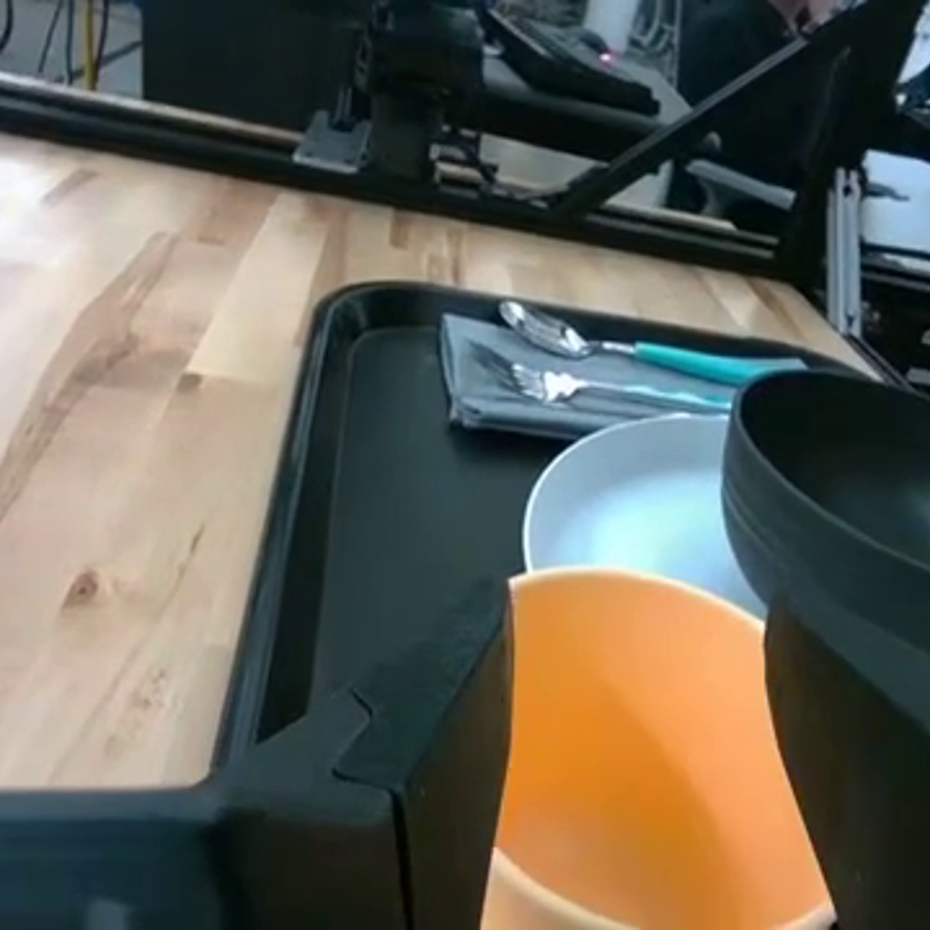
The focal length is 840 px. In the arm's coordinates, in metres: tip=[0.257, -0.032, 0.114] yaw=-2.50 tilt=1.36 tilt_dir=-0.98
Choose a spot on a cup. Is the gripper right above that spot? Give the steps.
Cup: pixel (634, 750)
Going straight down, the gripper lands: below the picture
Offset right in the picture ≈ 0.031 m
Offset up in the picture ≈ 0.062 m
Picture right, in the arm's axes = (cos(yaw), sin(yaw)) = (cos(-2.50), sin(-2.50)) = (-0.801, -0.598)
Picture up, in the arm's axes = (-sin(yaw), cos(yaw)) = (0.598, -0.801)
Move = offset right · picture right + offset up · picture up = 0.031 · (-0.801, -0.598) + 0.062 · (0.598, -0.801) = (0.012, -0.068) m
New position = tip + move = (0.257, -0.032) + (0.012, -0.068) = (0.269, -0.100) m
Distance to move = √(0.012² + (-0.068)²) = 0.069 m
Lined up (within 0.02 m)? 0.069 ≥ 0.02, so no
